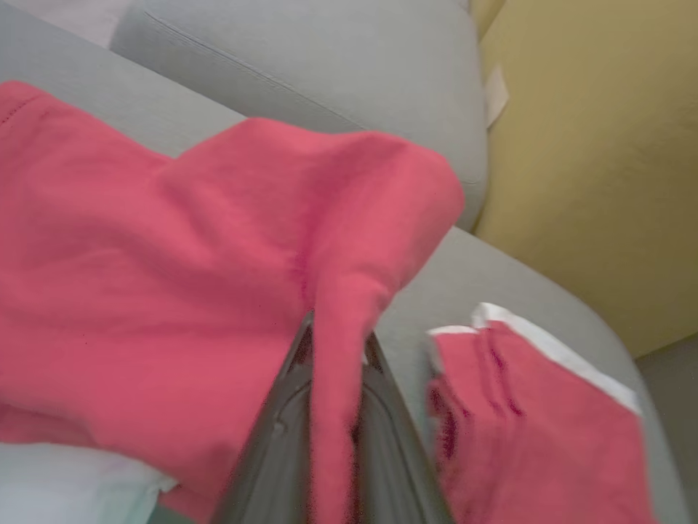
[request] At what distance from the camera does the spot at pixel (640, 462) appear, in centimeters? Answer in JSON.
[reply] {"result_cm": 20.6}
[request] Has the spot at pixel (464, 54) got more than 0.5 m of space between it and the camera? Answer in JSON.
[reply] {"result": true}
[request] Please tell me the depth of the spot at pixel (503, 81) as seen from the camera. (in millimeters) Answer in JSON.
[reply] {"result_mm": 800}
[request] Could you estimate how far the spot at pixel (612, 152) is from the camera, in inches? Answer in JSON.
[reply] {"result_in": 15.7}
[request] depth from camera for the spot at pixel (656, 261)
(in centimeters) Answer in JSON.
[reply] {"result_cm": 42.5}
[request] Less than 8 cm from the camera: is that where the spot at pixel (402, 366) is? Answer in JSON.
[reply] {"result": false}
